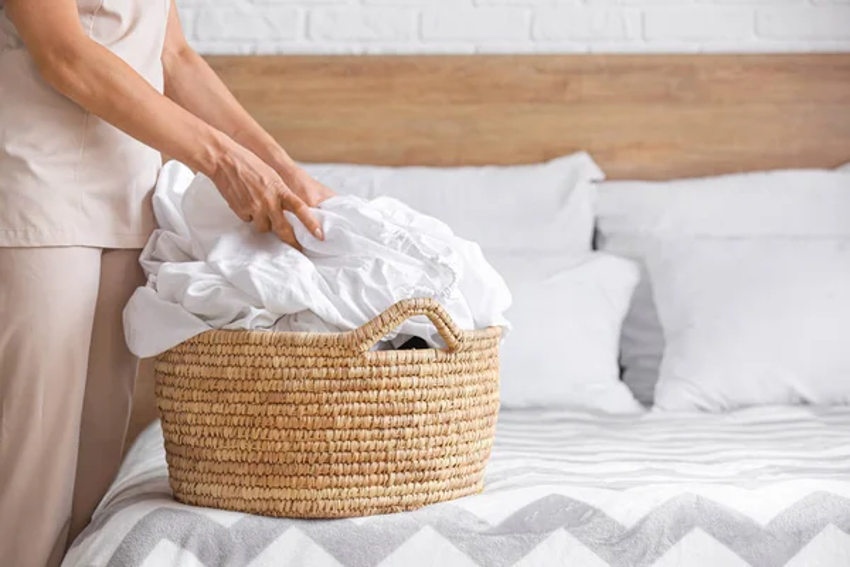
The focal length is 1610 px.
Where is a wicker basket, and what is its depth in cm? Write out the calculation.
Location: (329, 418)
Opposite edges: (165, 427), (496, 407)
Size in the image = √((496 - 165)² + (427 - 407)²) = 332 px
True size ≈ 42.0 cm
Distance = focal length · true size / size in the image = 1610 · 42.0 / 332 = 203.7 cm
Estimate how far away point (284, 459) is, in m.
2.030
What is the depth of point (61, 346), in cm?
212.7
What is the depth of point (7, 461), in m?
2.109
